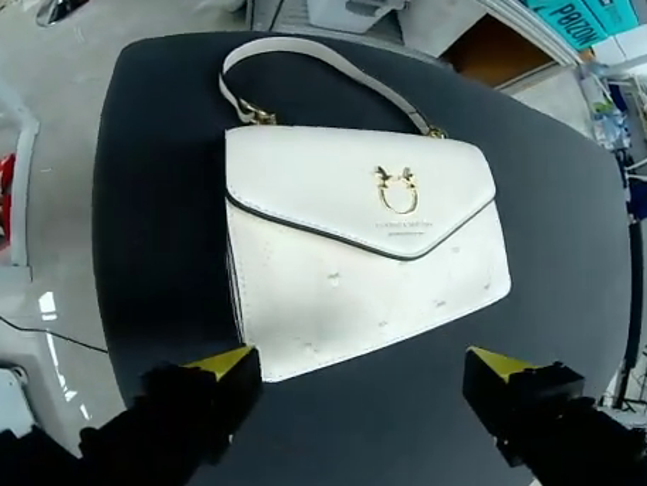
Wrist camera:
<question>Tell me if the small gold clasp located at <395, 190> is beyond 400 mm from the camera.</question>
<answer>no</answer>
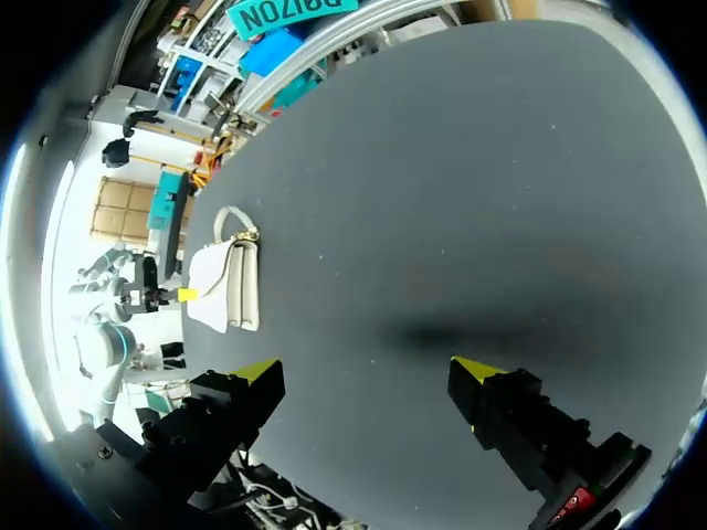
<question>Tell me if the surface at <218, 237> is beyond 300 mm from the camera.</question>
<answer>yes</answer>
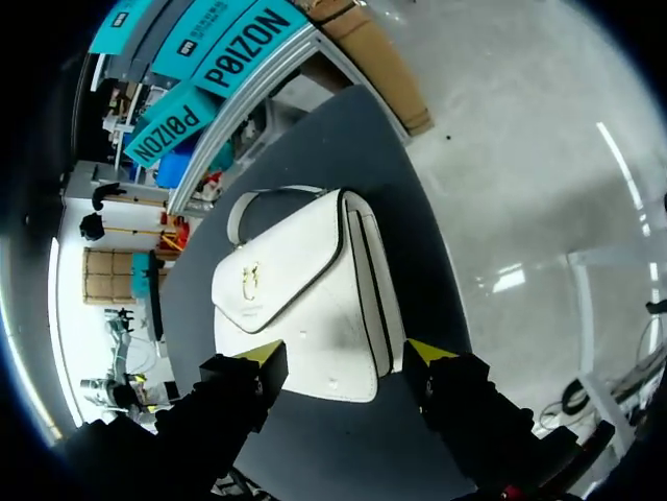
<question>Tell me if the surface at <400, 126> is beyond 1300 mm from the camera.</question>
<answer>no</answer>
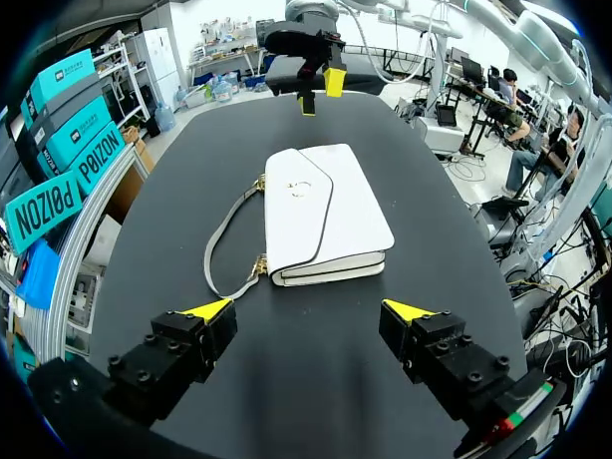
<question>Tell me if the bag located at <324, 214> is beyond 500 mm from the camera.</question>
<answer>no</answer>
